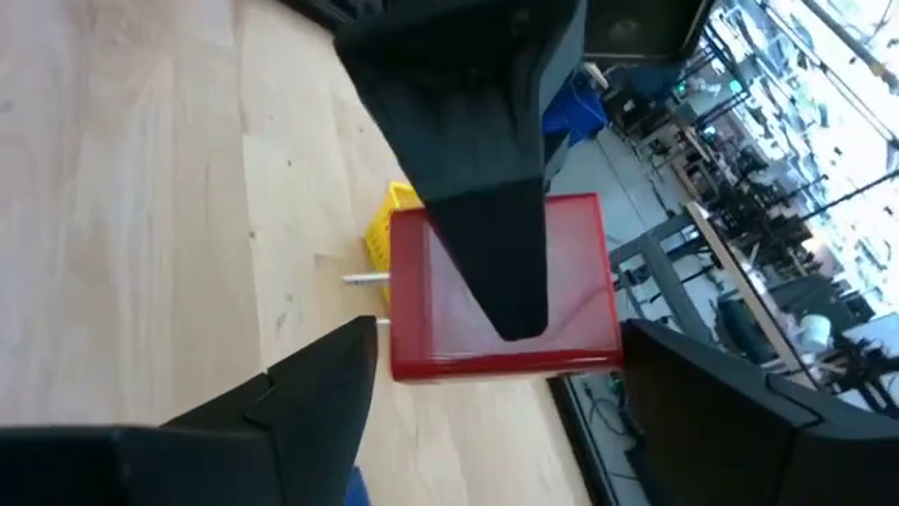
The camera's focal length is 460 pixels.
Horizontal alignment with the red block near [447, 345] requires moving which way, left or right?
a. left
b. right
a.
